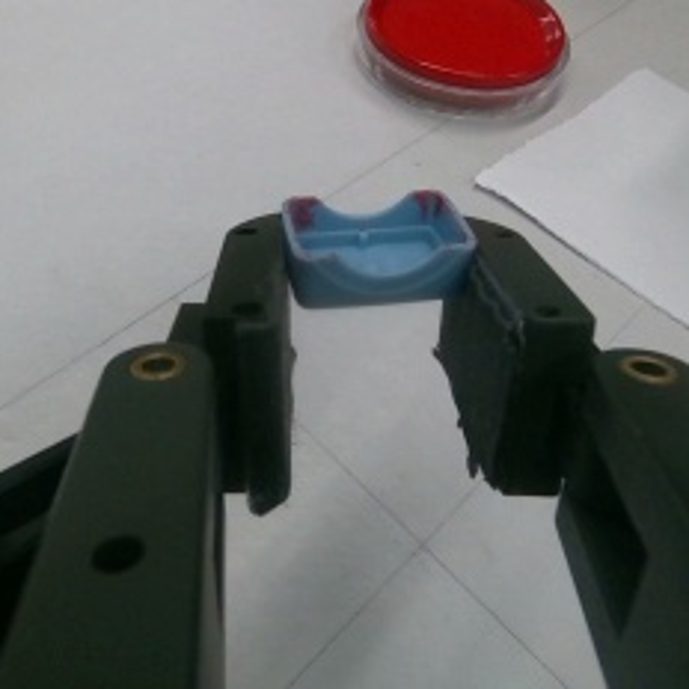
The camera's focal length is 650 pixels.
the small blue cap tip-to-tip length	0.9 inches
the small blue cap width (real)	0.5 inches
